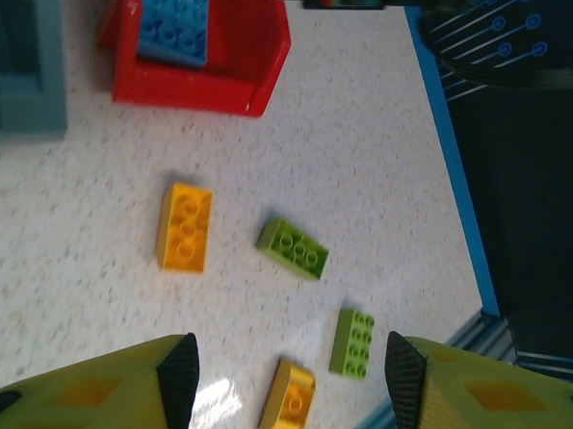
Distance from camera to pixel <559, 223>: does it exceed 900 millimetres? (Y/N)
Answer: N
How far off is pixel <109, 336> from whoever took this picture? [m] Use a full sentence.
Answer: In camera coordinates, pixel <109, 336> has a depth of 0.253 metres.
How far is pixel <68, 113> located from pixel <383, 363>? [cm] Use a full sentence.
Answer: As the crow flies, pixel <68, 113> to pixel <383, 363> is 38.3 centimetres.
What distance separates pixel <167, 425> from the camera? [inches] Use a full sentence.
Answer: In this image, the depth of pixel <167, 425> is roughly 2.9 inches.
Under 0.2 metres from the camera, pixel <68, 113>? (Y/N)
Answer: N
